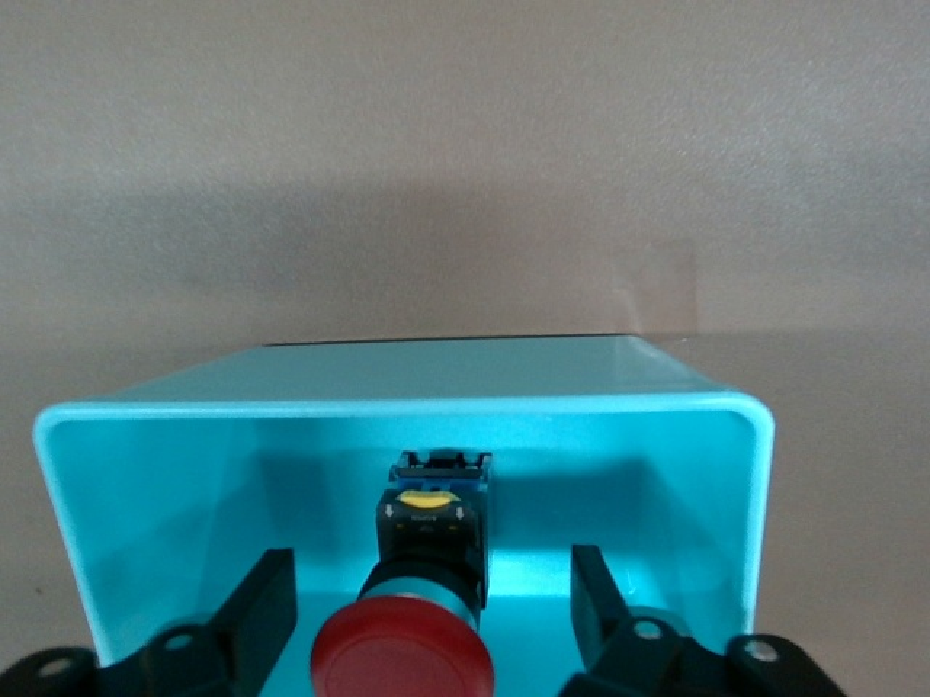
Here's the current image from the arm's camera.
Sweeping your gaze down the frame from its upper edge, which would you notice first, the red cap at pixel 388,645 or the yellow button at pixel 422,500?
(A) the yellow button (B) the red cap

(A) the yellow button

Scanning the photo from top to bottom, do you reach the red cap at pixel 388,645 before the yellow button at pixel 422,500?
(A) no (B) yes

(A) no

